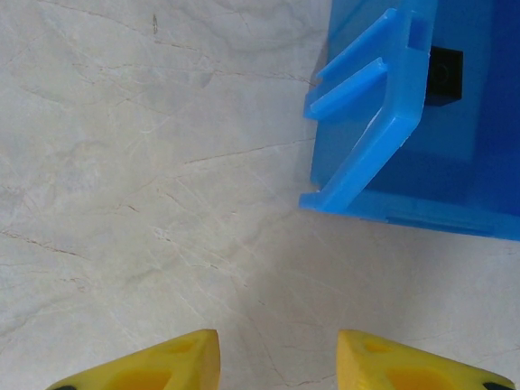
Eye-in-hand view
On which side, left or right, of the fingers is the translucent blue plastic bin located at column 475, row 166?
Right.
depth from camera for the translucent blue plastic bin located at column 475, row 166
Approx. 26.3 cm.
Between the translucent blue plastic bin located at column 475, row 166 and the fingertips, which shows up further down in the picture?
The fingertips.
